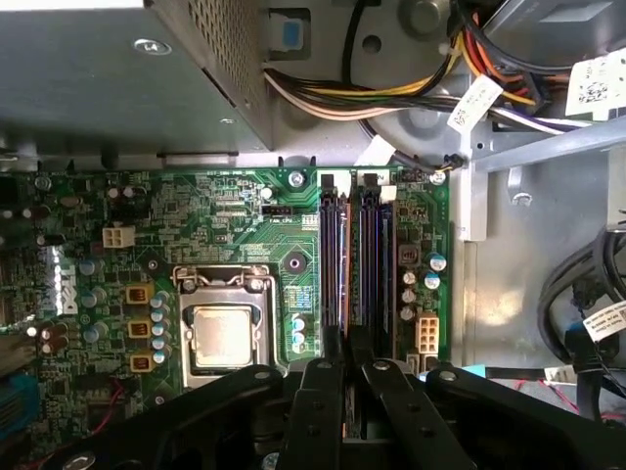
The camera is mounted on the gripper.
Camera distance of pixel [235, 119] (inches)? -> 5 inches
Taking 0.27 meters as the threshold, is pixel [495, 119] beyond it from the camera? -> no
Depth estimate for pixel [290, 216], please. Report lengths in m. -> 0.20 meters
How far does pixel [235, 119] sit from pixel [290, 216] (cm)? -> 8 centimeters
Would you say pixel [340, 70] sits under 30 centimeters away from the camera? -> yes
